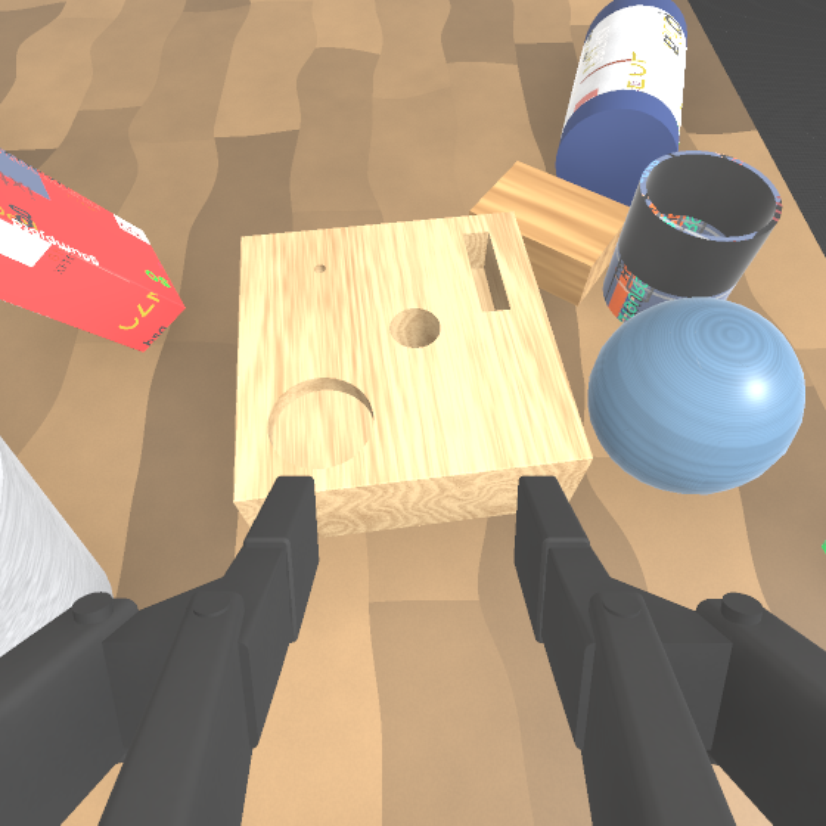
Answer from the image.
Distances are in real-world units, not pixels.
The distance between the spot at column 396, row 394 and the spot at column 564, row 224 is 12.3 centimeters.
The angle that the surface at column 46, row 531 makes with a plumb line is 9°.
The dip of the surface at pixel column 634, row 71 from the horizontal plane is 3°.
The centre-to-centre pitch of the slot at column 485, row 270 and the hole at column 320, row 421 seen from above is 8.8 centimeters.
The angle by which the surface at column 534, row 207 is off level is 0°.
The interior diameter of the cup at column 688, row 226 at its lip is 4.7 centimeters.
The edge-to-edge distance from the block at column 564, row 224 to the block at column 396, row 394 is 0.5 centimeters.
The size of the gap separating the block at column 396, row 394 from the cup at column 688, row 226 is 4.3 centimeters.
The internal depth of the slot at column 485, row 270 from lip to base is 2.0 centimeters.
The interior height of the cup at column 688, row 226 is 5.2 centimeters.
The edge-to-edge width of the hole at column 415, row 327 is 1.8 centimeters.
